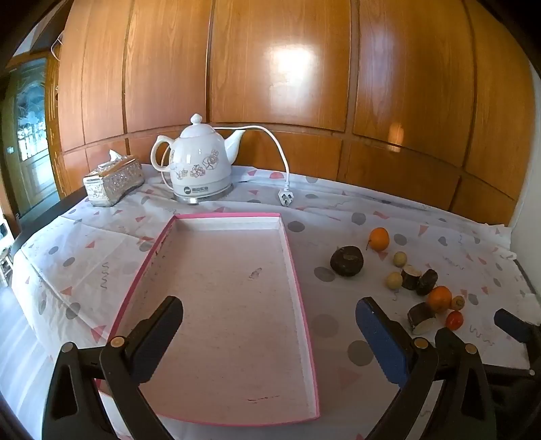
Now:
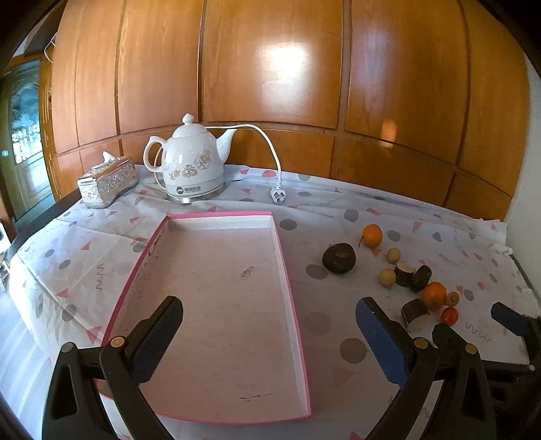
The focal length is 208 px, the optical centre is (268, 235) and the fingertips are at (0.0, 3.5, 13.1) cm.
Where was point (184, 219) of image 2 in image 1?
[191, 219]
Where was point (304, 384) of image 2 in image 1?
[312, 386]
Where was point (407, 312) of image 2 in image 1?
[413, 315]
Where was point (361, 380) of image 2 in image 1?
[365, 382]
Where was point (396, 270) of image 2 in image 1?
[402, 274]
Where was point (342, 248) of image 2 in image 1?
[349, 251]
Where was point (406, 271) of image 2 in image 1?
[413, 275]
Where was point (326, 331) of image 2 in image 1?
[334, 333]
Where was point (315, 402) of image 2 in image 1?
[321, 404]
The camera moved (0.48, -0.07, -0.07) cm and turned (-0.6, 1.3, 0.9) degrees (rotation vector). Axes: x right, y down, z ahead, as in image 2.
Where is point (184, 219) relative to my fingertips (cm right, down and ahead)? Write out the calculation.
In image 1: (191, 219)
Lens distortion: small
Corrected for the turn = (191, 219) rotated by (0.6, -1.3, -0.9) degrees = (185, 218)
Parallax in x = 185 − 184 = 1 px, too small to triangulate
Estimated depth ≈ 33.7 cm
Right of the camera ≈ -14.5 cm
Down from the camera ≈ -2.7 cm
Offset = (right, down, depth) − fingertips = (-14.5, -2.7, 33.7) − (0.0, 3.5, 13.1) = (-14.5, -6.2, 20.6) cm
Would closing now pinch that exact spot? no
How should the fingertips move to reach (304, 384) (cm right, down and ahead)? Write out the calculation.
In image 1: (312, 386)
Lens distortion: too large to triangulate
Estimated depth ≈ 12.8 cm
Right of the camera ≈ 2.7 cm
Down from the camera ≈ 11.4 cm
Offset = (right, down, depth) − fingertips = (2.7, 11.4, 12.8) − (0.0, 3.5, 13.1) = (2.7, 7.9, -0.3) cm
Would closing now pinch that exact spot? no
